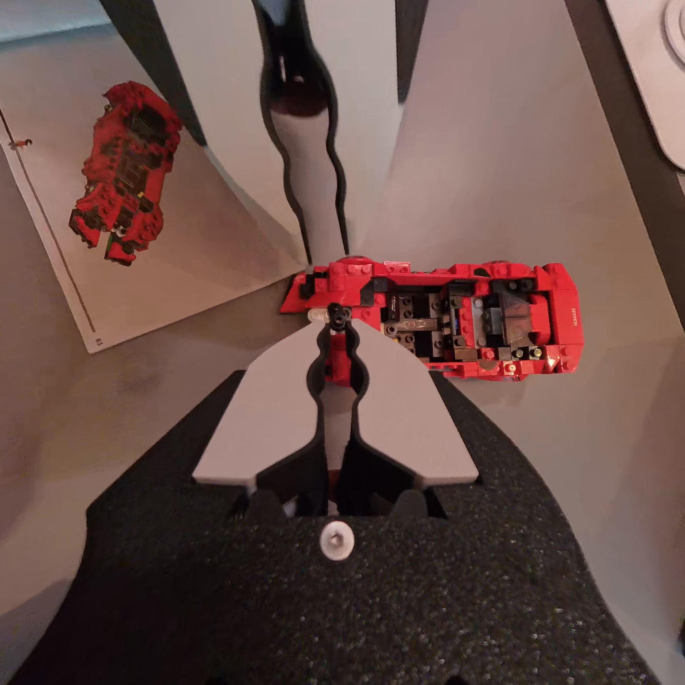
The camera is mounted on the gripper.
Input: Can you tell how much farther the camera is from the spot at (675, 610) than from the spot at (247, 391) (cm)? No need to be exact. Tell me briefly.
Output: by 10 centimetres
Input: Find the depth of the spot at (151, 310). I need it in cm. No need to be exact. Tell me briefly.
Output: About 16 centimetres.
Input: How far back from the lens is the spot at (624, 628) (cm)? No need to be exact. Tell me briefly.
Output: Roughly 18 centimetres from the viewpoint.
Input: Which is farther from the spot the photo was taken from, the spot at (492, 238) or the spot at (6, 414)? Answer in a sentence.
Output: The spot at (492, 238) is farther.
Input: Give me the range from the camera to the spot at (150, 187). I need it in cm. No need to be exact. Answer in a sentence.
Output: That's 17 centimetres.
